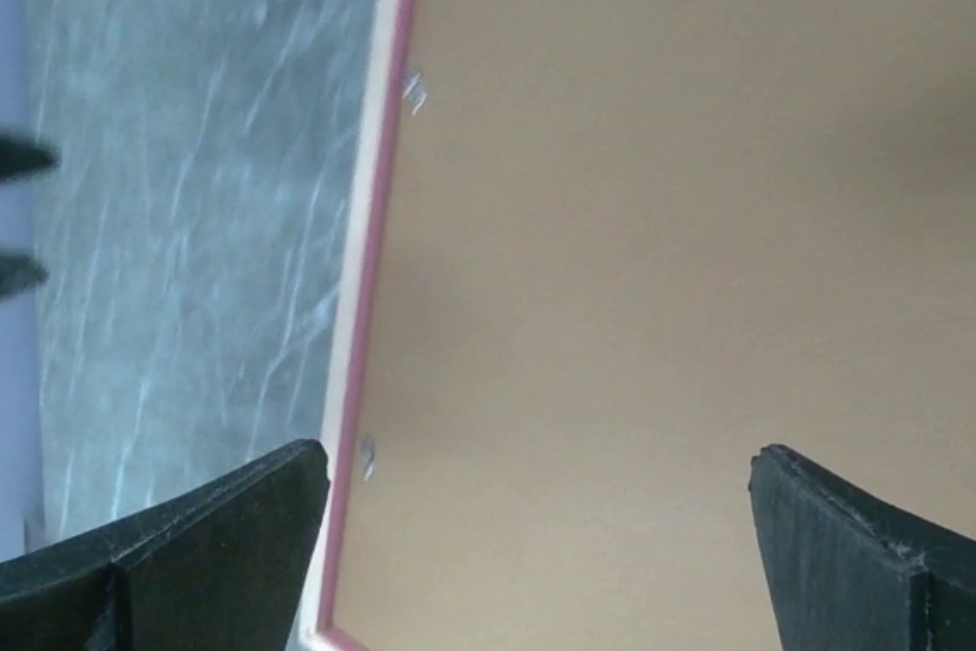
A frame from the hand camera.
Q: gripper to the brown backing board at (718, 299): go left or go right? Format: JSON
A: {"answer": "right"}
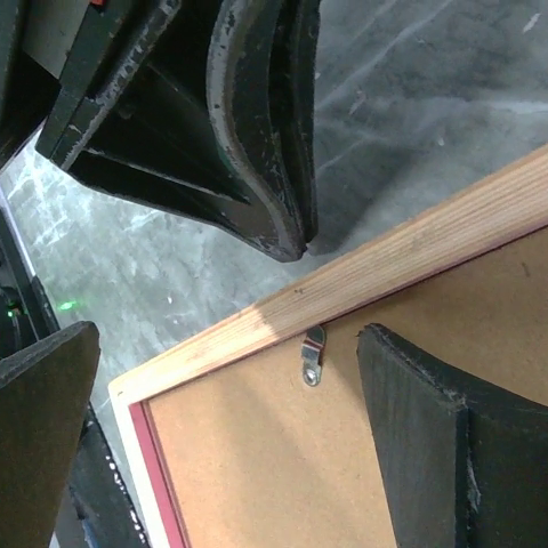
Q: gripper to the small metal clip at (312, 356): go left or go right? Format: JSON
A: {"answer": "right"}
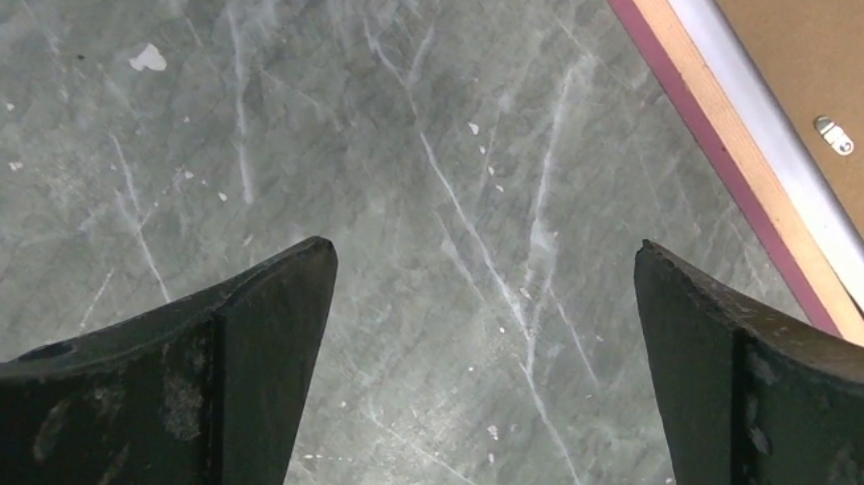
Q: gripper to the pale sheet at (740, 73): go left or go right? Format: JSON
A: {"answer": "right"}
